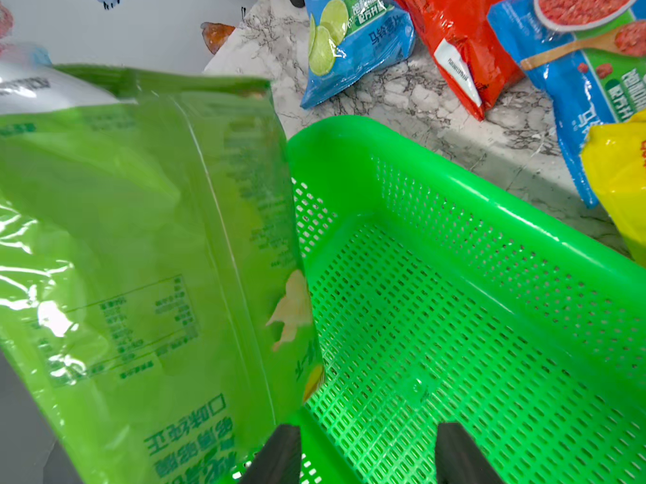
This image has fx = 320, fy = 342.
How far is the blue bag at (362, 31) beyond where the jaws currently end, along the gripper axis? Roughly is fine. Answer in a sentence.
The axial distance from the jaws to the blue bag at (362, 31) is 33 cm.
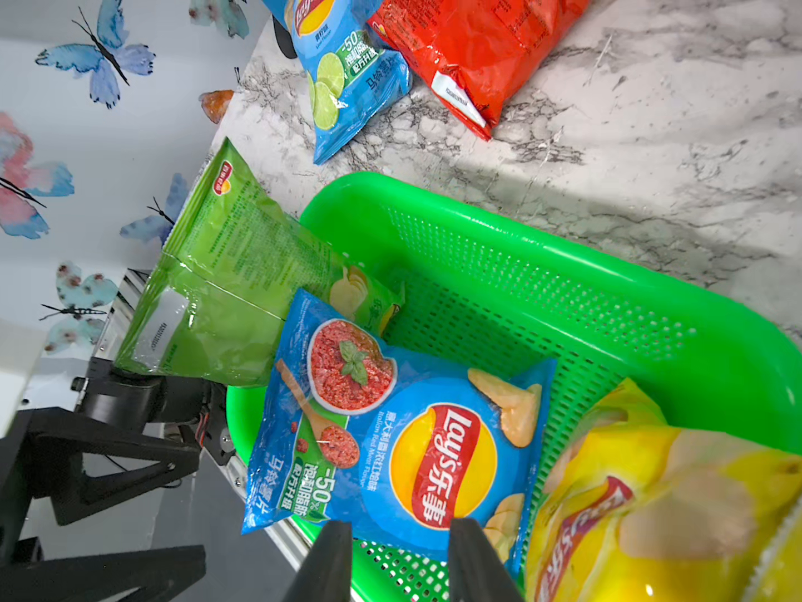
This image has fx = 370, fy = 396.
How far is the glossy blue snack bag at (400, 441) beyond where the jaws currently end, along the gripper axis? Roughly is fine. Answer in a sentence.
The axial distance from the jaws to the glossy blue snack bag at (400, 441) is 12 cm.
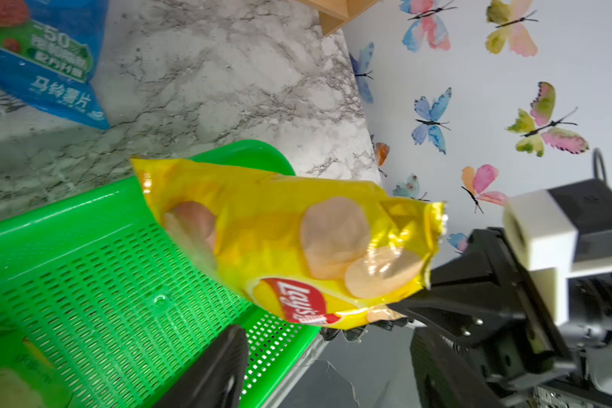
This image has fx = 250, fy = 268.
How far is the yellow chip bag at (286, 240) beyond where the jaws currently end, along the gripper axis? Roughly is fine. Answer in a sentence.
The axial distance from the jaws to the yellow chip bag at (286, 240) is 4 cm.
